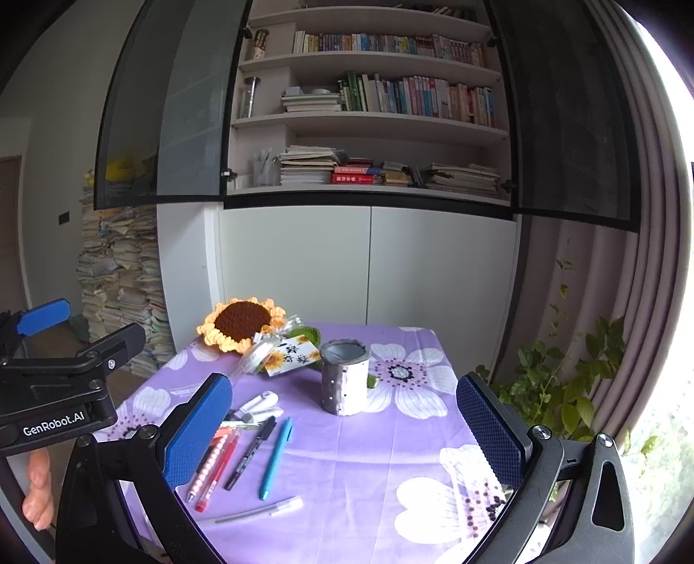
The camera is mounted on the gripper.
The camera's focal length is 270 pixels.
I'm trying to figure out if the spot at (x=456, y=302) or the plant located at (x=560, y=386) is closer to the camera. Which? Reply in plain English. Comparing the spot at (x=456, y=302) and the plant located at (x=560, y=386), the smaller distance from the camera belongs to the plant located at (x=560, y=386).
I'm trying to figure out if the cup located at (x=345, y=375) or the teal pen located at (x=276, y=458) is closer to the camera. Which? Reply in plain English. Comparing the cup located at (x=345, y=375) and the teal pen located at (x=276, y=458), the smaller distance from the camera belongs to the teal pen.
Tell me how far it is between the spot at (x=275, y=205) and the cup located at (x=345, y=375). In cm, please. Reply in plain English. The estimated distance from the cup located at (x=345, y=375) to the spot at (x=275, y=205) is 66.4 centimetres.
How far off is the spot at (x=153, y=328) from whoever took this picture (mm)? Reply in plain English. The spot at (x=153, y=328) lies at roughly 1020 millimetres from the camera.
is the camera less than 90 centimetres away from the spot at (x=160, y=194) Yes
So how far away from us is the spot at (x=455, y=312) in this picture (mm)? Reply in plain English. The camera sees the spot at (x=455, y=312) at a depth of 885 millimetres.
